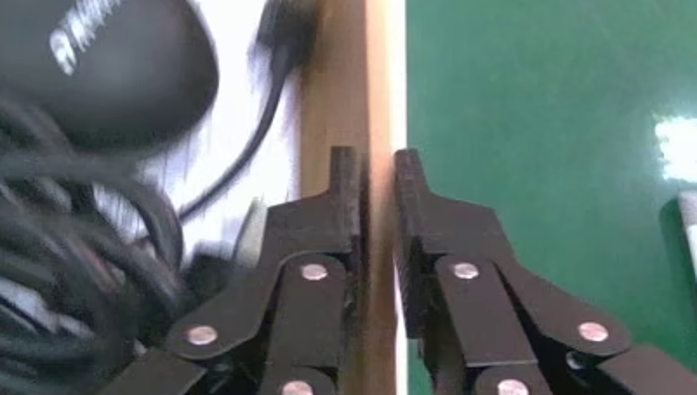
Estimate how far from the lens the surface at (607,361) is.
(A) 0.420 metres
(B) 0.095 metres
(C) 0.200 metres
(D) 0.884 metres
B

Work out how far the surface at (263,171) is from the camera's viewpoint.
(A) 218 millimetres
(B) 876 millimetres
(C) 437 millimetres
A

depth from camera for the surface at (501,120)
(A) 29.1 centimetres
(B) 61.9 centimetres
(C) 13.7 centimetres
A

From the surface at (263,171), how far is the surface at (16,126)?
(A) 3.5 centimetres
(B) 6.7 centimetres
B

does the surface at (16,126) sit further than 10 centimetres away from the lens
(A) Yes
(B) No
A

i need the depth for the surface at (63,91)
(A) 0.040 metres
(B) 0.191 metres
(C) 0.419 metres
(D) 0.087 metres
B

